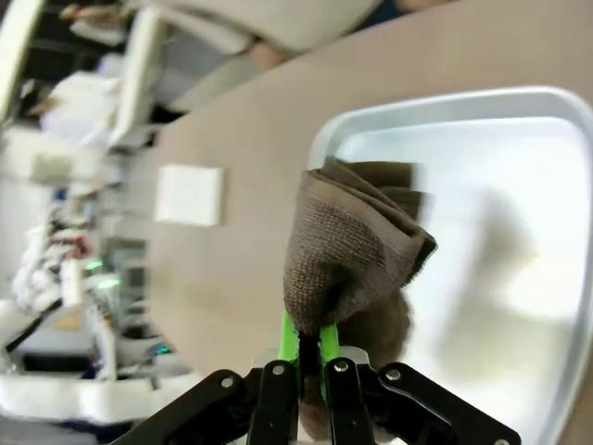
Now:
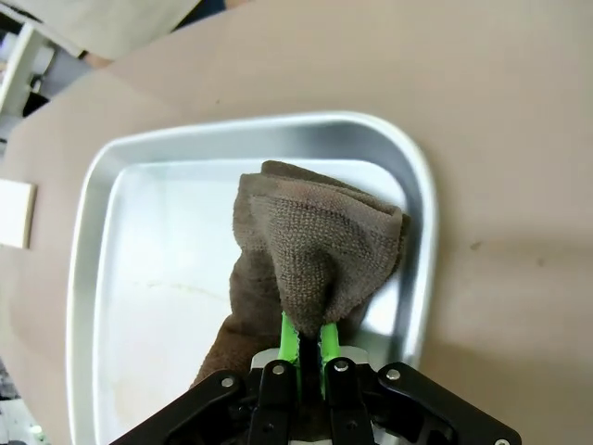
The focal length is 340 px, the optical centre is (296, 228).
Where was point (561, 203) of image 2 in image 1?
out of view
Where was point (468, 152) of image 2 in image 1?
out of view
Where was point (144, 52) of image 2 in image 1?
[342, 46]
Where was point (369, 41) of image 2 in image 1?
[538, 37]
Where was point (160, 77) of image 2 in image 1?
[371, 65]
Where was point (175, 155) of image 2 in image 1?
[412, 119]
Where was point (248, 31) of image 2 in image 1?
[446, 29]
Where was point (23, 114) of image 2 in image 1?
[154, 122]
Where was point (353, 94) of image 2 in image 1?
[537, 72]
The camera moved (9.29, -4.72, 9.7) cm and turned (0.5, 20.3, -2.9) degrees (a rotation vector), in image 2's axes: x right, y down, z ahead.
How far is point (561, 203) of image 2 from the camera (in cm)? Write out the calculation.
In image 1: out of view, so can't triangulate
Estimated depth ≈ 11.9 cm
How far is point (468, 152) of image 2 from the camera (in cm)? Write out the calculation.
In image 1: out of view, so can't triangulate
Estimated depth ≈ 14.4 cm
